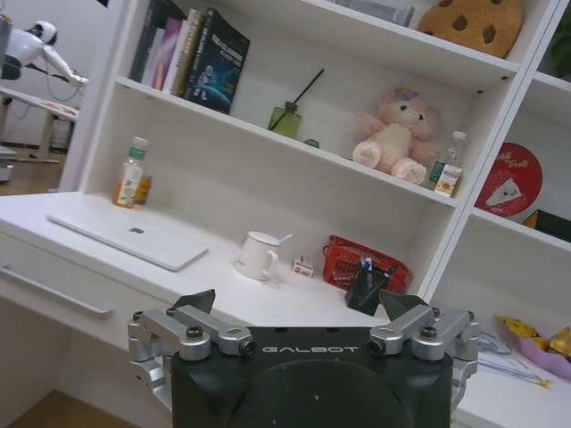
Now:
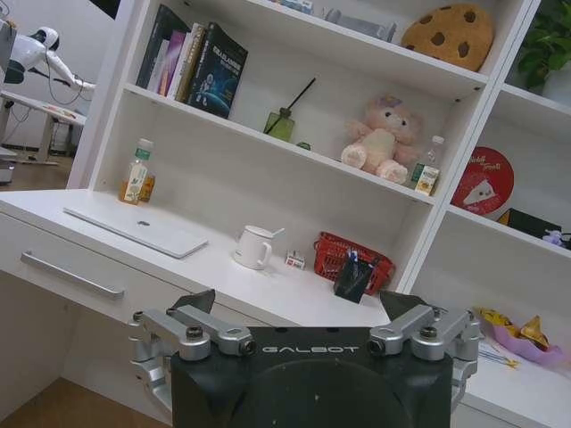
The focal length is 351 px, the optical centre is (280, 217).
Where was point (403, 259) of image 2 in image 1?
[422, 267]
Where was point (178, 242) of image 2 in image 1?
[175, 252]
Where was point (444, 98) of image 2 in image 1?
[465, 89]
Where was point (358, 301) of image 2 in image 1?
[372, 314]
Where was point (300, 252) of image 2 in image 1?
[308, 258]
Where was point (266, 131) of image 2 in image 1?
[270, 127]
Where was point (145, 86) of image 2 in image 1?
[139, 80]
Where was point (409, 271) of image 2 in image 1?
[428, 280]
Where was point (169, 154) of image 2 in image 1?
[166, 153]
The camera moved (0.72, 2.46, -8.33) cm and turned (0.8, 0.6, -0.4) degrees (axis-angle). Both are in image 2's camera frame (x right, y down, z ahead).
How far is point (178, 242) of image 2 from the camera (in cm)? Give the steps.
Same point in image 1: (175, 252)
Lens distortion: small
With the camera's turn undone = (175, 252) rotated by (-0.8, -0.6, 0.4) degrees = (171, 256)
Disparity in y = 256 - 242 = 14 px
Pixels from centre = 256 - 217 = 39 px
Depth = (focal length * move down - pixels from centre * move ahead) / disparity = (351 * 2.46 - 39 * (-8.33)) / 14 = (863.46 - (-324.87)) / 14 = 1188.33 / 14 = 84.9 cm
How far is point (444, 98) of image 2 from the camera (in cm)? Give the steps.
Same point in image 1: (465, 89)
Lens distortion: small
With the camera's turn undone = (465, 89) rotated by (-0.8, -0.6, 0.4) degrees = (460, 96)
Disparity in x = 460 - 444 = 16 px
Pixels from centre = 460 - 280 = 180 px
Depth = (focal length * move right - pixels from centre * move ahead) / disparity = (351 * 0.72 - 180 * (-8.33)) / 16 = (252.72 - (-1499.4)) / 16 = 1752.12 / 16 = 109.5 cm
